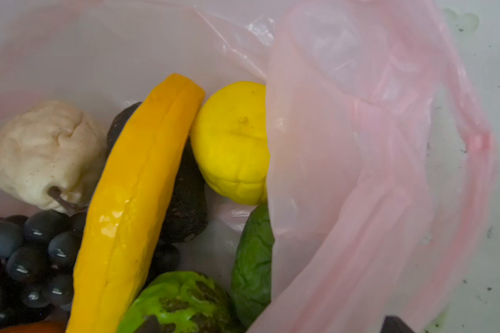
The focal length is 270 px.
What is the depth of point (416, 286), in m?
0.173
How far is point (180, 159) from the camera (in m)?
0.144
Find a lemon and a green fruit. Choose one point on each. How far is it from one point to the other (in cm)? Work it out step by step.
Lemon: pixel (230, 145), depth ≈ 14.1 cm
Green fruit: pixel (251, 272), depth ≈ 13.1 cm
Gap across the image ≈ 6.1 cm
Depth gap = 14.1 − 13.1 = 1.0 cm
Total distance = √(gap across the image² + depth gap²) = √(6.1² + 1.0²) = 6.2 cm
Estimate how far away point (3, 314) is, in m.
0.143
